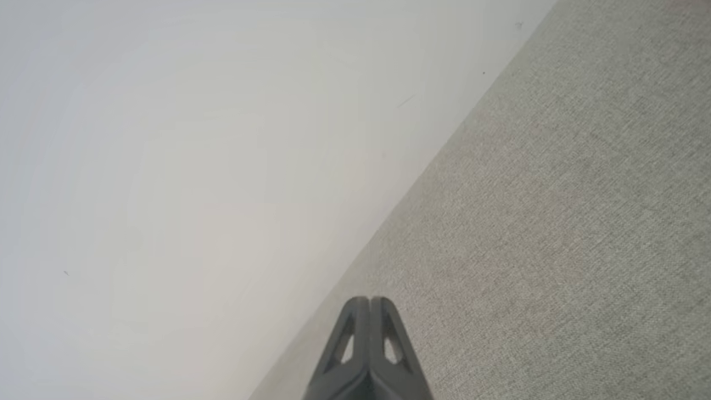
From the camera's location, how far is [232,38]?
450 millimetres

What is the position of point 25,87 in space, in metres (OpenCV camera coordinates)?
(-0.339, -0.115, 0.442)

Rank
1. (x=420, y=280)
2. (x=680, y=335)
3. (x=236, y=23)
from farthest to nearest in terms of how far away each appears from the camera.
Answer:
1. (x=236, y=23)
2. (x=420, y=280)
3. (x=680, y=335)

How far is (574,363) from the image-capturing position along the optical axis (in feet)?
0.552

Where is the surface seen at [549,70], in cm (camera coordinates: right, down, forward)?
(13.6, -9.0, 30.0)

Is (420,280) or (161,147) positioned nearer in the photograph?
(420,280)

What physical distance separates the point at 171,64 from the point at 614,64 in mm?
399

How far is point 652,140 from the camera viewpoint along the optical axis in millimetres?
189

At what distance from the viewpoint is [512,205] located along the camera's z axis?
0.832 feet

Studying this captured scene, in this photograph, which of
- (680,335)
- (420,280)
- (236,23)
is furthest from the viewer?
(236,23)

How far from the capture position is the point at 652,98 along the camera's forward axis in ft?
0.663

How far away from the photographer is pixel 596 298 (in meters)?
0.174

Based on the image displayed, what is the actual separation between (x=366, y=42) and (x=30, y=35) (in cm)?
33.9

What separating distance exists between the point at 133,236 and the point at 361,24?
359 mm

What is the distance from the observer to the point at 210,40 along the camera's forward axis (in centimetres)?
44.7

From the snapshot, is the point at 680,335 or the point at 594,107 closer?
the point at 680,335

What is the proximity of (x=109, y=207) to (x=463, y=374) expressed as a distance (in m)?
0.445

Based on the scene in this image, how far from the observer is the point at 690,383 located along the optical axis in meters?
0.130

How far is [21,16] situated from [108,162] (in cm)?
15.8

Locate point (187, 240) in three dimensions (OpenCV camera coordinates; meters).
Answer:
(-0.210, 0.053, 0.532)

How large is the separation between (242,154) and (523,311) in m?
0.374

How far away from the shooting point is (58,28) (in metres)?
0.431

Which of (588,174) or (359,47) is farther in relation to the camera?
(359,47)
